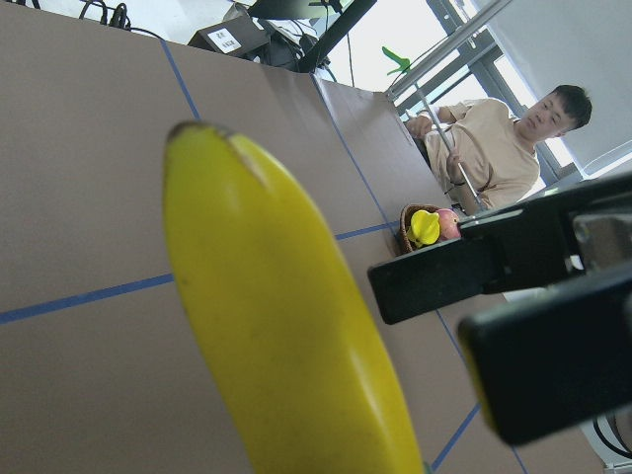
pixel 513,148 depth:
204.2 centimeters
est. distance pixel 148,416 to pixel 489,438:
67.1 centimeters
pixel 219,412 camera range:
50.2 centimeters
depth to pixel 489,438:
85.9 centimeters
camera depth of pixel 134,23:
88.4 centimeters
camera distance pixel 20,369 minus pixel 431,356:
-46.6 centimeters
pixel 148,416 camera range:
44.7 centimeters
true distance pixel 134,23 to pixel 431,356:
85.3 centimeters
